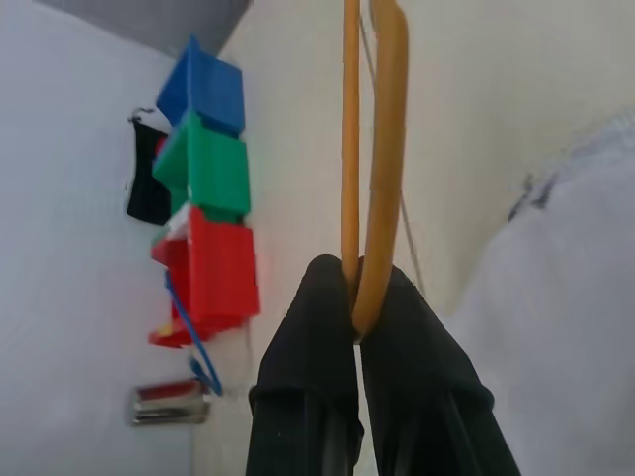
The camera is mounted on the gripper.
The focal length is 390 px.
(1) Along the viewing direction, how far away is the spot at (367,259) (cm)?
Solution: about 6.8 centimeters
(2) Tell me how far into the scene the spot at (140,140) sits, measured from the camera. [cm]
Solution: about 58.9 centimeters
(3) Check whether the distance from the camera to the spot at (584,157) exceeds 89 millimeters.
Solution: yes
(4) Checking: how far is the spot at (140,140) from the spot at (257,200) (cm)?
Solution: about 25.9 centimeters
